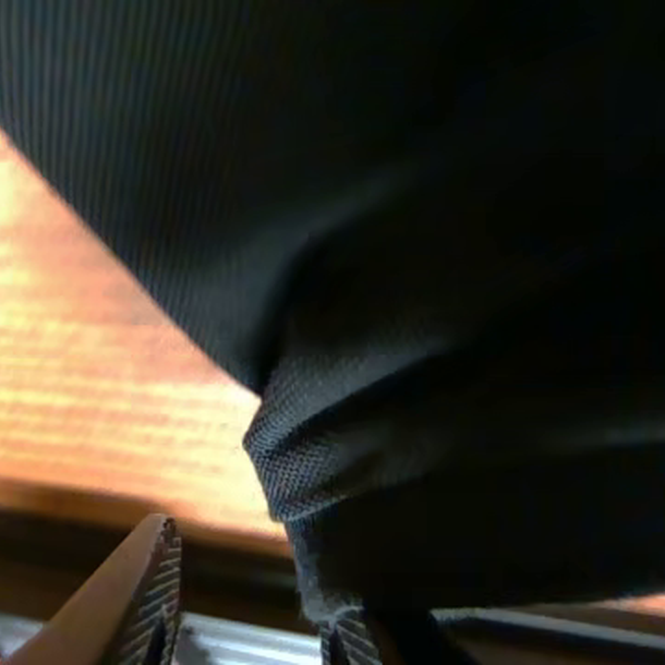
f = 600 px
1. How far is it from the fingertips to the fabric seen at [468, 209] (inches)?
~2.4 inches
